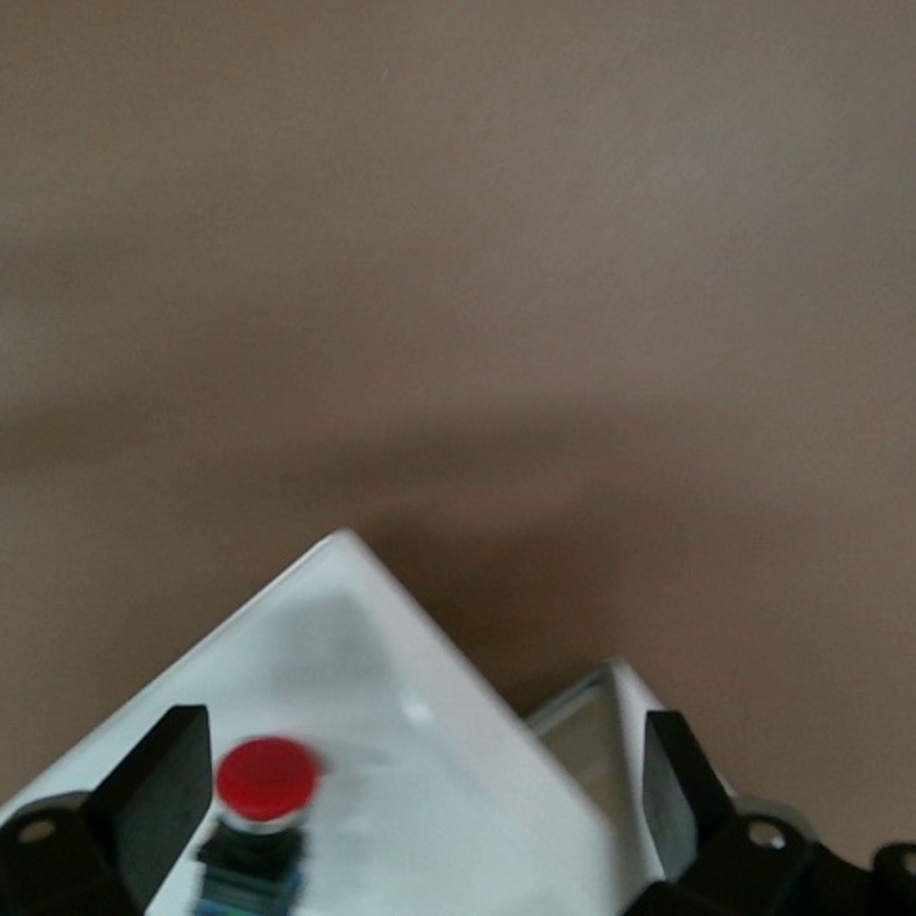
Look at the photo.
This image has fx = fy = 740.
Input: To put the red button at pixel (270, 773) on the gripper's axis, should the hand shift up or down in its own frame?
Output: down
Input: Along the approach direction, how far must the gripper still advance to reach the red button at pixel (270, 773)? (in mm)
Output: 67
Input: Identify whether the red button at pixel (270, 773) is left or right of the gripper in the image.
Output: left
